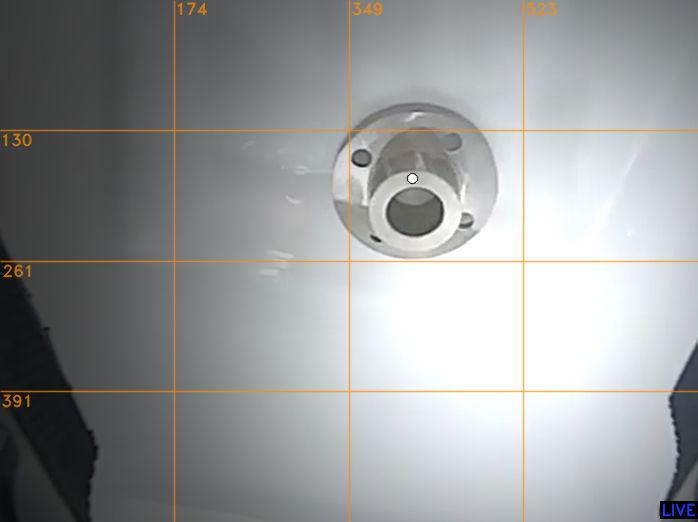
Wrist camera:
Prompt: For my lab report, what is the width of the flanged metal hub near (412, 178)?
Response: 2.2 inches

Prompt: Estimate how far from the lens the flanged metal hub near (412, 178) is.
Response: 8.8 inches

